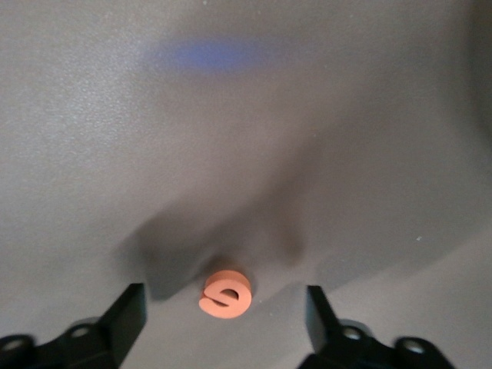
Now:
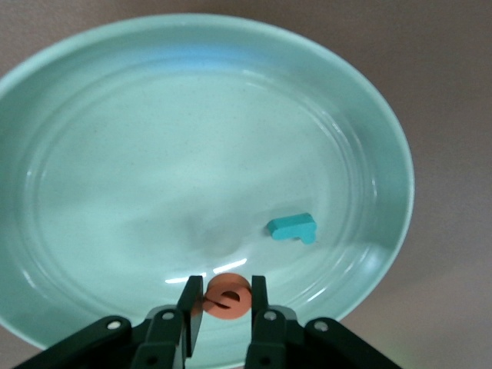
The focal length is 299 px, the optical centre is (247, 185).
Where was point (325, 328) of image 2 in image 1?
on the gripper
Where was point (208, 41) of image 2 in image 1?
out of view
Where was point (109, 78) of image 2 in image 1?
out of view
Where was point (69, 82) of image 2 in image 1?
out of view
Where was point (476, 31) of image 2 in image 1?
out of view
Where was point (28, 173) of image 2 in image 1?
out of view
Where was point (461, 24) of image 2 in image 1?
out of view
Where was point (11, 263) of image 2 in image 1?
out of view
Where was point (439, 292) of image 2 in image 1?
out of view
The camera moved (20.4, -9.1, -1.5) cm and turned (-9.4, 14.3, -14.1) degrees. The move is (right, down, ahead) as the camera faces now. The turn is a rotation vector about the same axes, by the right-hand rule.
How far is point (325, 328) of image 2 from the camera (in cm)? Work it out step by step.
Match in image 1: it moves with the camera, so can't triangulate
Depth ~ 10.6 cm
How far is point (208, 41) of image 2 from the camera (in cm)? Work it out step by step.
Match in image 1: out of view, so can't triangulate
Depth ~ 9.7 cm
